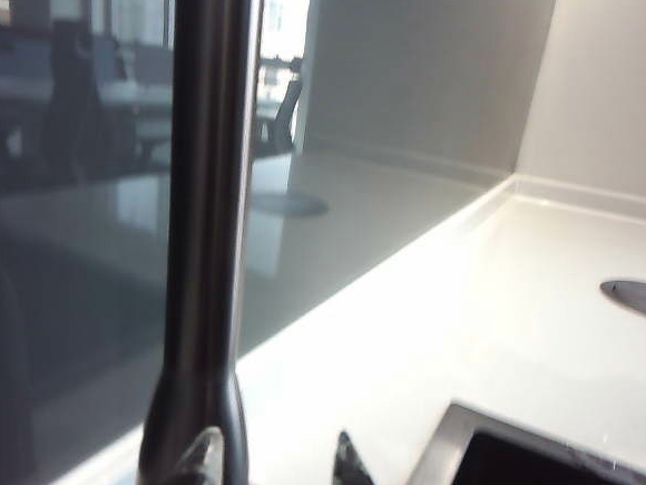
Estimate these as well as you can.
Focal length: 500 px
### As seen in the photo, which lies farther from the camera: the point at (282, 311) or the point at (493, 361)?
point at (493, 361)

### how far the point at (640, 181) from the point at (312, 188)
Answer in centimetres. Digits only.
89.7

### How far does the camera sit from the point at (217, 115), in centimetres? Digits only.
14.9

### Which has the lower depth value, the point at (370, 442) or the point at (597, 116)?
point at (370, 442)

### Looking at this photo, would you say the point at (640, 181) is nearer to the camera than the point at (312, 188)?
Nope.

